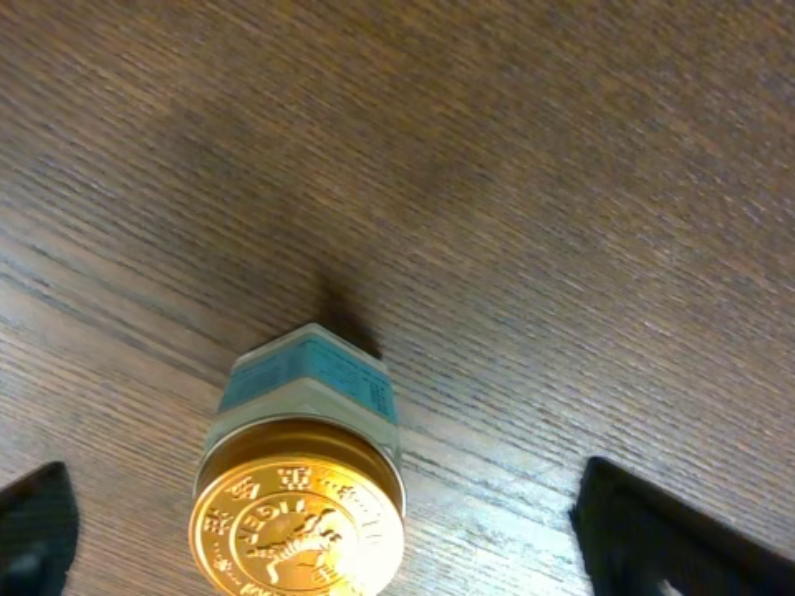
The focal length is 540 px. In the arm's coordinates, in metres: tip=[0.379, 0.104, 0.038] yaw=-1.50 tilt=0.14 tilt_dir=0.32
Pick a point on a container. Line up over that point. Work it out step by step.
Container: at (298, 487)
Where the gripper would land: (325, 489)
Gap right in the image ≈ -0.004 m
Gap up in the image ≈ 0.003 m
Image right, in the arm's axes = (cos(yaw), sin(yaw)) = (cos(-1.50), sin(-1.50)) = (0.071, -0.997)
Image up, in the arm's axes = (-sin(yaw), cos(yaw)) = (0.997, 0.071)
Move = gap right × image right + gap up × image up = -0.004 × (0.071, -0.997) + 0.003 × (0.997, 0.071) = (0.003, 0.004) m
Target = tip + move = (0.379, 0.104) + (0.003, 0.004) = (0.382, 0.108) m
Length of the move = √(0.003² + 0.004²) = 0.005 m
Already lined up (within 0.02 m)? 0.005 < 0.02, so yes
